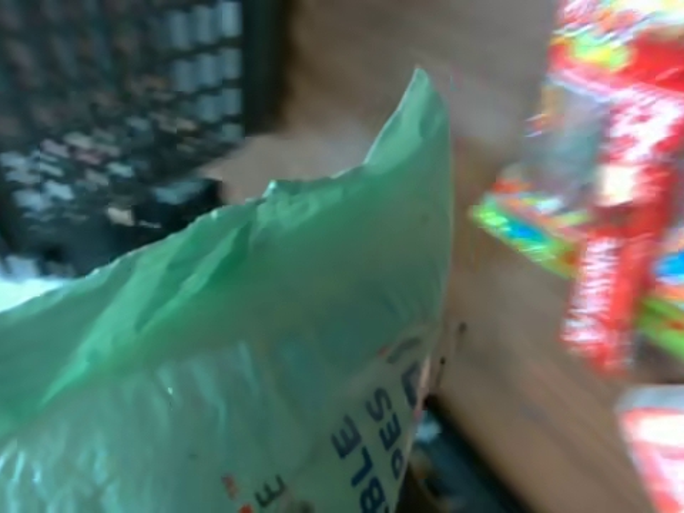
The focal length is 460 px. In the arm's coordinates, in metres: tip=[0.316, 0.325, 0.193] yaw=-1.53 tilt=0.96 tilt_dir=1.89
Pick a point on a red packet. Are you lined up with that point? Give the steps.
Red packet: pixel (663, 84)
Going straight down, the gripper lands at: (666, 191)
Error right in the picture ≈ -0.016 m
Error up in the picture ≈ 0.036 m
Picture right, in the arm's axes = (cos(yaw), sin(yaw)) = (cos(-1.53), sin(-1.53)) = (0.041, -0.999)
Picture up, in the arm's axes = (-sin(yaw), cos(yaw)) = (0.999, 0.041)
Move = error right × picture right + error up × picture up = -0.016 × (0.041, -0.999) + 0.036 × (0.999, 0.041) = (0.035, 0.017) m
Target = tip + move = (0.316, 0.325) + (0.035, 0.017) = (0.351, 0.342) m
Distance to move = √(0.035² + 0.017²) = 0.039 m
Lined up (within 0.02 m)? 0.039 ≥ 0.02, so no
